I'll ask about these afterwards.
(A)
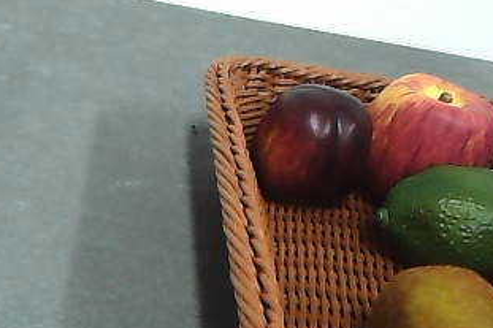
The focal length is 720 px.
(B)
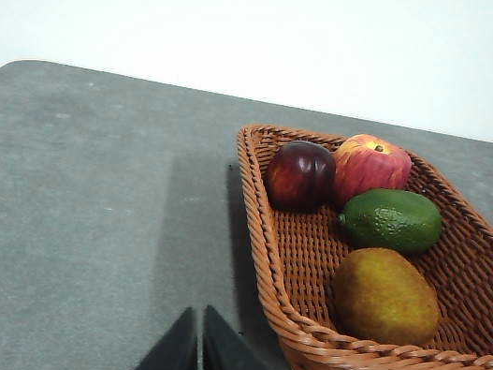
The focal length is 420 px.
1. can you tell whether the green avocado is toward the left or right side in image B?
right
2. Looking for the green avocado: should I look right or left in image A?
right
